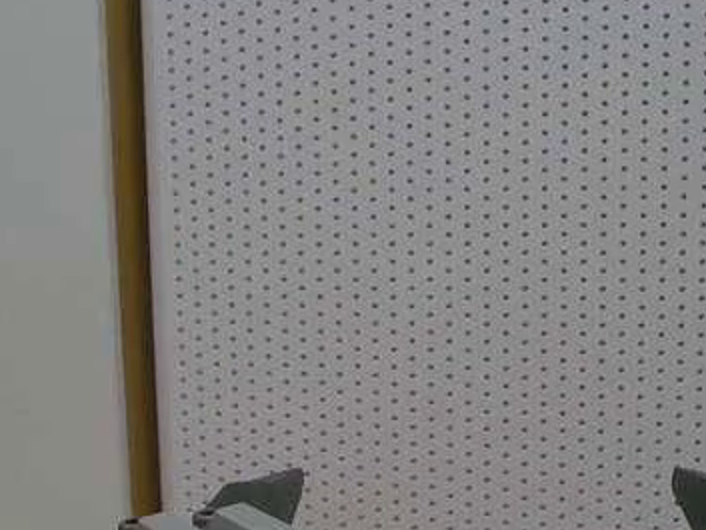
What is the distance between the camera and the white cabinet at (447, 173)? 70.1 cm
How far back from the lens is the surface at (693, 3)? 64.2 cm
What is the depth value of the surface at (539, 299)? 68.7 cm
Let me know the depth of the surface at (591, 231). 67.2 cm
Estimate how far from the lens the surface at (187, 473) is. 78.1 cm
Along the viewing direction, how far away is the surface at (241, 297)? 75.6 cm
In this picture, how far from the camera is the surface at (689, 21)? 64.3 cm
